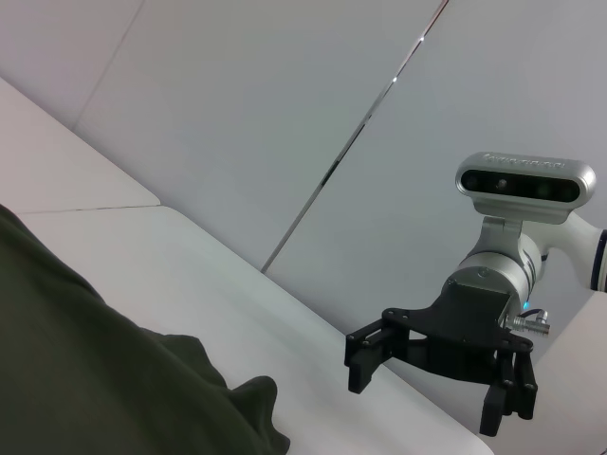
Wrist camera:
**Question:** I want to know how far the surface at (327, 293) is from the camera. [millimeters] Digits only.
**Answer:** 806

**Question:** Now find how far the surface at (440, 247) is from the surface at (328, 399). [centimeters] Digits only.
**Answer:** 28.1

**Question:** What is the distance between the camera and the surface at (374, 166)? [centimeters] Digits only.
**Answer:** 77.6

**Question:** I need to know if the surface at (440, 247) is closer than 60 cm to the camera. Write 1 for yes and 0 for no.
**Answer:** 0

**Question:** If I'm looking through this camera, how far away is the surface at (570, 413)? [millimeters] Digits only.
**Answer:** 767

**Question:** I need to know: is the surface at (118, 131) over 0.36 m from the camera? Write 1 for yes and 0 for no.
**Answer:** 1

